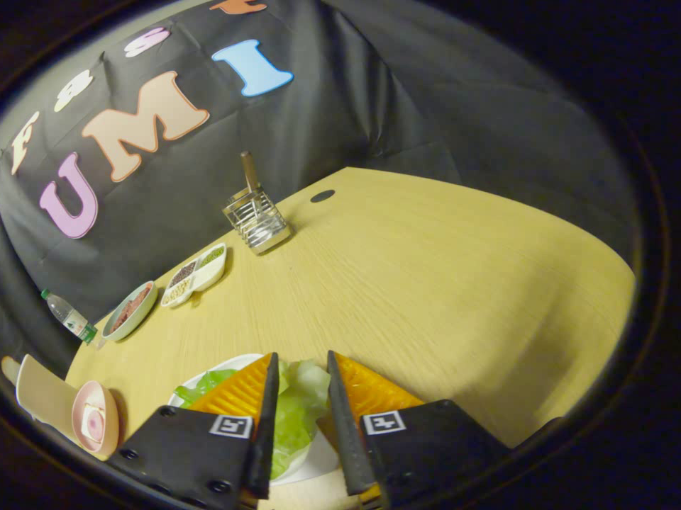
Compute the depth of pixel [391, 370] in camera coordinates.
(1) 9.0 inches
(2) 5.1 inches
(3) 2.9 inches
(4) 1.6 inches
2
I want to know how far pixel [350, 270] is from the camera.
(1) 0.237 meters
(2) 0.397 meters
1
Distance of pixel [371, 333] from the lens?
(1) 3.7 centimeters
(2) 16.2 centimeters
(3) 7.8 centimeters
2
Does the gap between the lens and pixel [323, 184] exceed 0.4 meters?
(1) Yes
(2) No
1
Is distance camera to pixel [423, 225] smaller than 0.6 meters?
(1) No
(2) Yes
2
